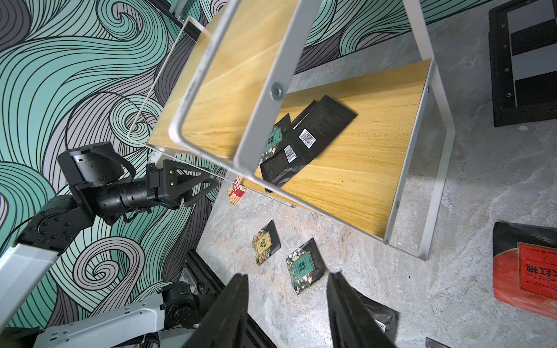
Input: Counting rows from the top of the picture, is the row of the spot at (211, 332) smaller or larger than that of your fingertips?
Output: The row number is larger for the spot at (211, 332).
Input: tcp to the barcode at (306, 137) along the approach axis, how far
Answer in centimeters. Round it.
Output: About 23 centimetres, forward only.
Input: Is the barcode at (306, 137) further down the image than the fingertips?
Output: No.
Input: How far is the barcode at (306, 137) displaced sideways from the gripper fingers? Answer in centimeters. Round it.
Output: Probably 3 centimetres to the right.
